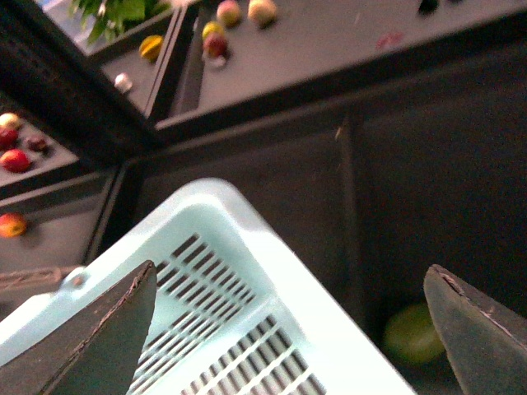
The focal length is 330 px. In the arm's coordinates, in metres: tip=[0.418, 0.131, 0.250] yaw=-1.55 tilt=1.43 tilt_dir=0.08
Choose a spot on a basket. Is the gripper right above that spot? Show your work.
Basket: pixel (245, 322)
Where the gripper would land: (342, 379)
Offset right in the picture: about -0.120 m
Offset up in the picture: about 0.143 m
Picture right, in the arm's axes = (cos(yaw), sin(yaw)) = (cos(-1.55), sin(-1.55)) = (0.021, -1.000)
Picture up, in the arm's axes = (-sin(yaw), cos(yaw)) = (1.000, 0.021)
Move = offset right * picture right + offset up * picture up = -0.120 * (0.021, -1.000) + 0.143 * (1.000, 0.021) = (0.140, 0.123) m
New position = tip + move = (0.418, 0.131) + (0.140, 0.123) = (0.558, 0.254) m
Distance to move = sqrt(0.140^2 + 0.123^2) = 0.186 m
Lined up (within 0.02 m)? 0.186 >= 0.02, so no
